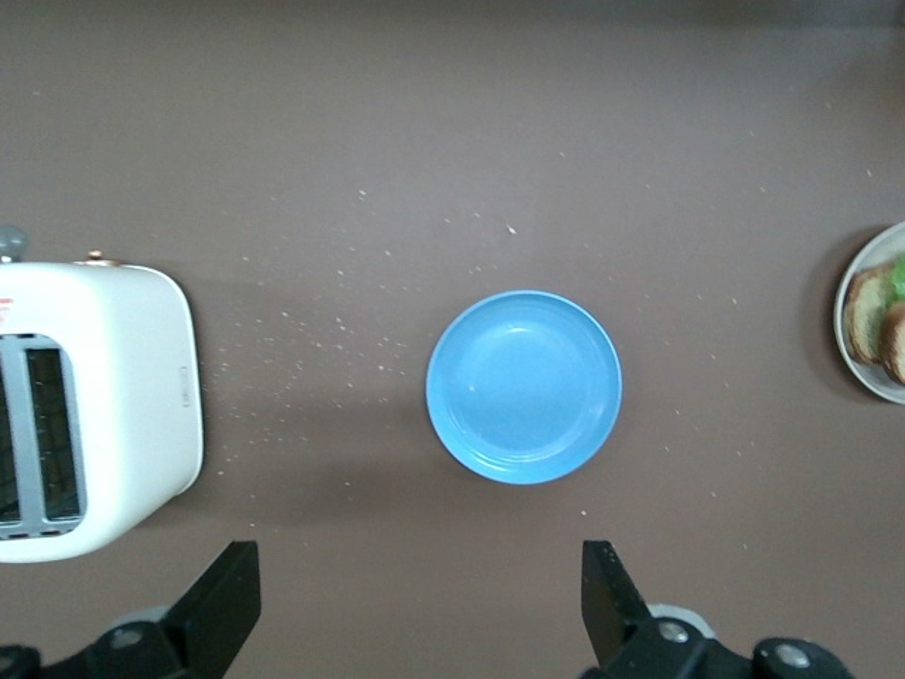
Are you pointing at the round blue plate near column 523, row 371 closely enough that the miss is under 0.039 m? -> No.
Is the white toaster left or right of the gripper, and by how much? Reply in plain English. -> 0.248 m left to line up with the white toaster.
gripper pushed 0.7 m where it points... still short of the round blue plate? -> No.
